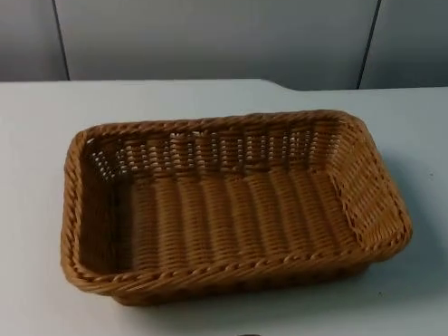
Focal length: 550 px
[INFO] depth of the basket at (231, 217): 56 cm
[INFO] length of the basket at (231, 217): 30 cm
